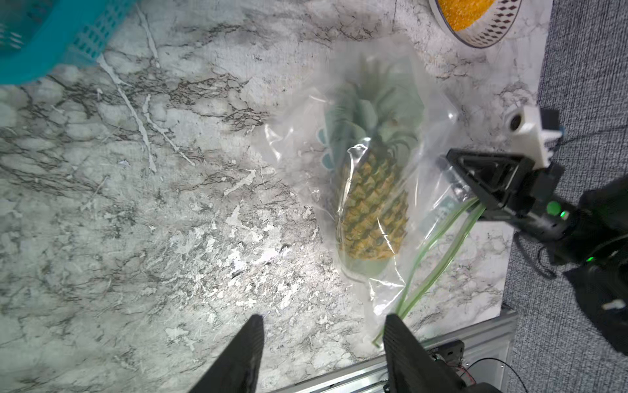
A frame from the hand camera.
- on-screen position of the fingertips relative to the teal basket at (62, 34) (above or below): below
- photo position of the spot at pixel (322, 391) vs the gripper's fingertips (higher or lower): lower
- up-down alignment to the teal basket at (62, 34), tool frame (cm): up by 11.8
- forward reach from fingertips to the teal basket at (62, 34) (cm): 14.3
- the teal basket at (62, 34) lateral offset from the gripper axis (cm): left by 19.9
